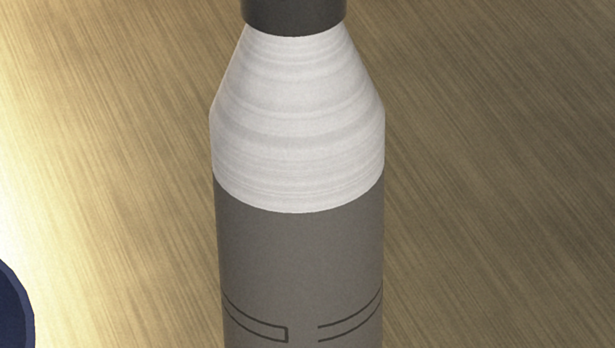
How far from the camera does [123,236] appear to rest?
1.965 ft

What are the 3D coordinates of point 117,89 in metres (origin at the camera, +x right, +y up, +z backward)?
(-0.080, 0.036, -0.676)

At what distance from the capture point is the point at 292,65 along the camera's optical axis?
43.7 cm

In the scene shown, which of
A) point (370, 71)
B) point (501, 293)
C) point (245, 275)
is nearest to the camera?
point (245, 275)

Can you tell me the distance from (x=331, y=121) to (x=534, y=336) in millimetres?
148

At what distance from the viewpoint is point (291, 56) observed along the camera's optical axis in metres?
0.436

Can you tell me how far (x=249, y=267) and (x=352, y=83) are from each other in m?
0.066

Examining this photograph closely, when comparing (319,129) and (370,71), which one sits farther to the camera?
(370,71)

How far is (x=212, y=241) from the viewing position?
596 mm

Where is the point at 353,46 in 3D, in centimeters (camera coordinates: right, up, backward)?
(1.3, 3.6, -45.1)

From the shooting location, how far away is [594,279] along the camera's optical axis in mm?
575

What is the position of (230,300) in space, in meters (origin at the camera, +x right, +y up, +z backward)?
(-0.023, -0.039, -0.491)

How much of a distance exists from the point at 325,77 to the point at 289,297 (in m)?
0.073

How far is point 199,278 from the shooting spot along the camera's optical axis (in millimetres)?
580

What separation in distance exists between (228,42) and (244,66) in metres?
0.262

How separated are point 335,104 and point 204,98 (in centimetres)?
23.2

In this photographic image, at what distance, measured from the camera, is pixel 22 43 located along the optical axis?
0.706 meters

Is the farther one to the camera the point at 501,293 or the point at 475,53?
the point at 475,53

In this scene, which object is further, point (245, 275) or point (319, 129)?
point (245, 275)

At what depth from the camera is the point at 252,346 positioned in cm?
49.4

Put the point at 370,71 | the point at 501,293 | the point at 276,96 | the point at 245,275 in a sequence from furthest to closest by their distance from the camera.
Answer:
1. the point at 370,71
2. the point at 501,293
3. the point at 245,275
4. the point at 276,96

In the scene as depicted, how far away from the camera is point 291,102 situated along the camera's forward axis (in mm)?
440

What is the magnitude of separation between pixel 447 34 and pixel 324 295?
0.256 m
